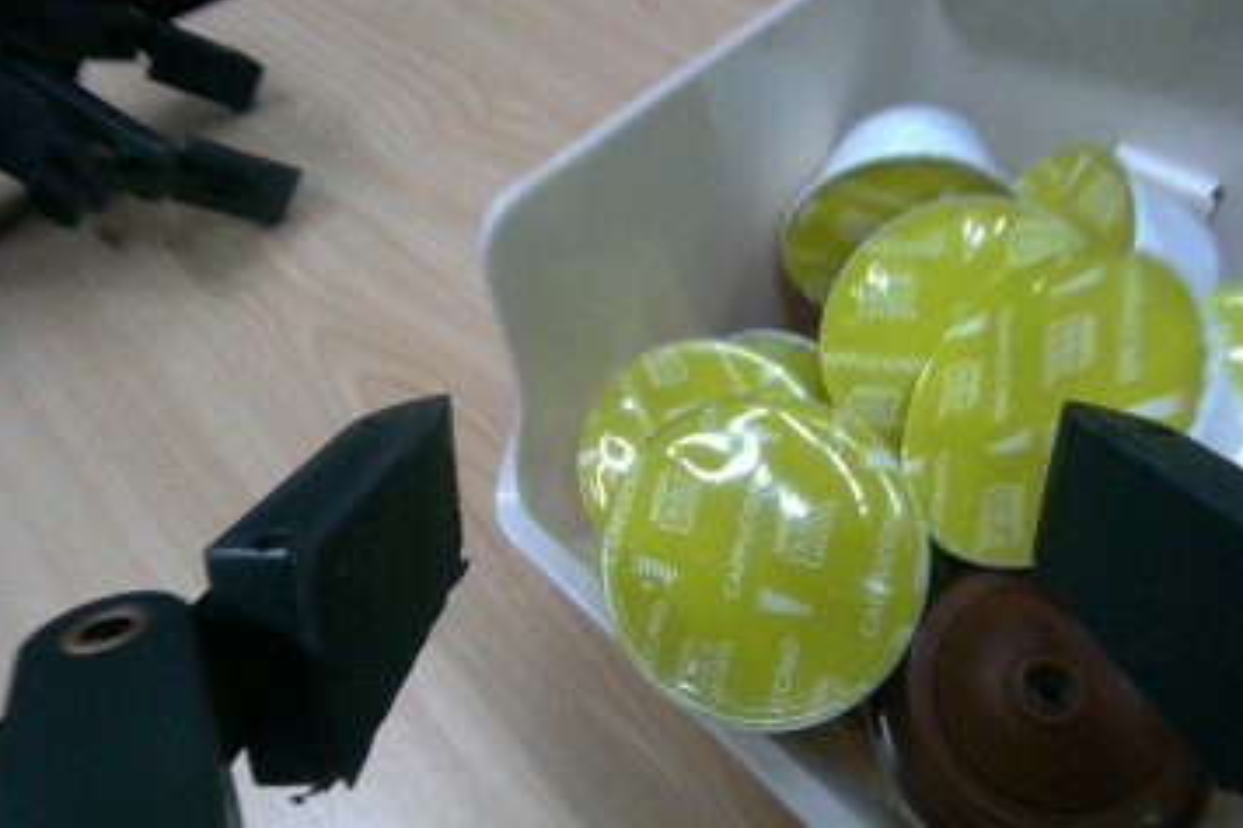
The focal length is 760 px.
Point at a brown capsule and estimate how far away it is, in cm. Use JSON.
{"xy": [1028, 707], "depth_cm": 10.2}
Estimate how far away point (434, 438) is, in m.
0.09
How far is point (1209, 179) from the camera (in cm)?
16.1
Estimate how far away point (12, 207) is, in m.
0.31
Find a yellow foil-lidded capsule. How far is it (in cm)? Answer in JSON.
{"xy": [766, 557], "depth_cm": 12.1}
